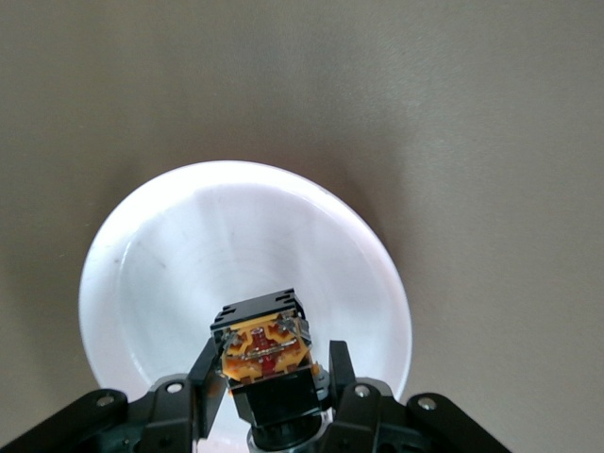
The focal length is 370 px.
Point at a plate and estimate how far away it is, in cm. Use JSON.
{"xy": [212, 235], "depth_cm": 20.0}
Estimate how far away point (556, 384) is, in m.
0.20
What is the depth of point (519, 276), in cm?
18.9
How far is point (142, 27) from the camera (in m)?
0.19
